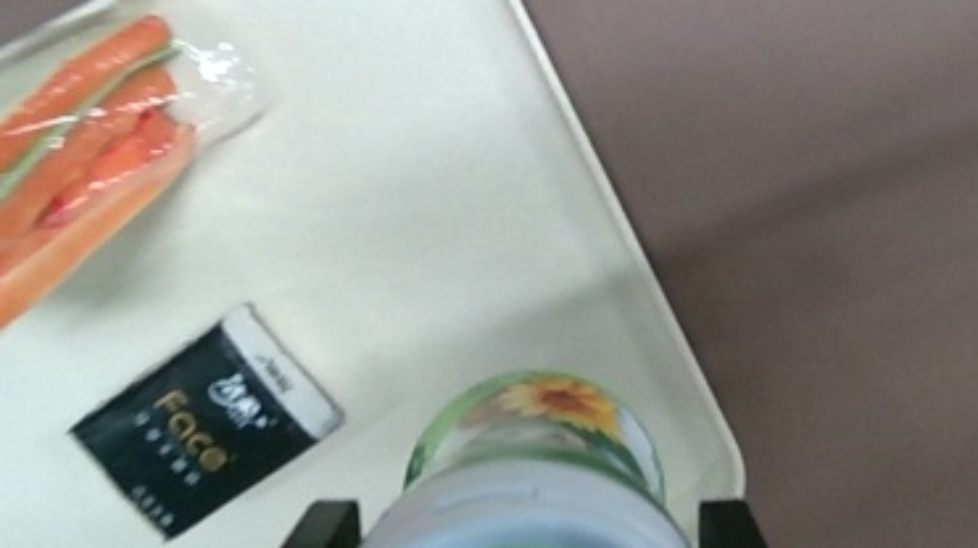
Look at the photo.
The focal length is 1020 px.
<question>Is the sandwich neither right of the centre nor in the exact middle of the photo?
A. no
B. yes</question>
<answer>B</answer>
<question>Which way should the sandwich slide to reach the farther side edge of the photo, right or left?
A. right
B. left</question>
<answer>A</answer>
